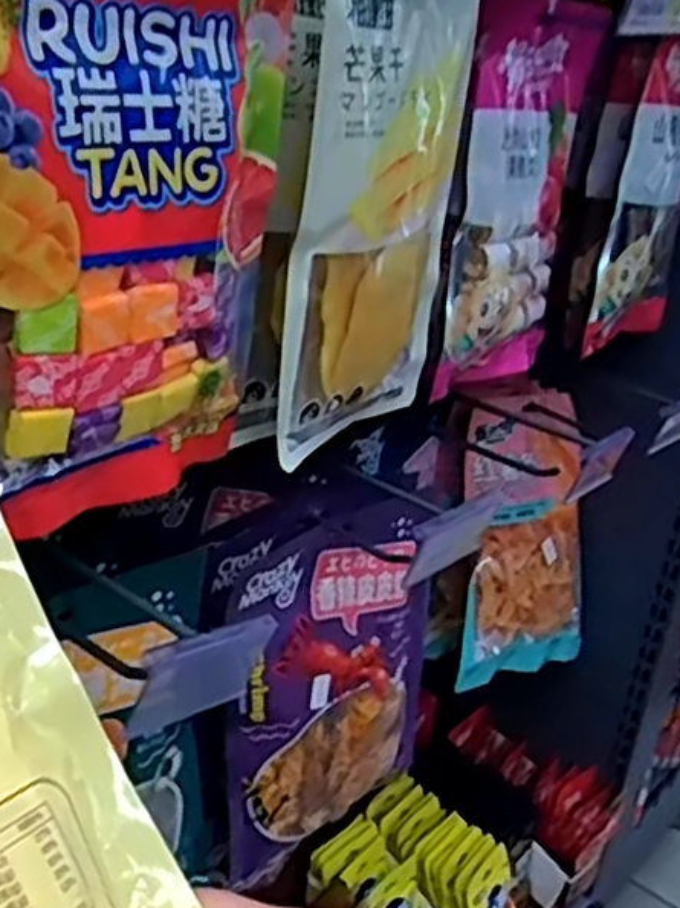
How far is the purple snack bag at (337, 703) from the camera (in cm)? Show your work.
Endpoints: (285, 544), (273, 881)
Physical size ≈ 24.0 cm
Apparent size = √((285 − 273)² + (881 − 544)²) = 337 px
Focal length ≈ 970 px
Depth = focal length × physical size ÷ apparent size = 970 × 24.0 ÷ 337 = 69.1 cm
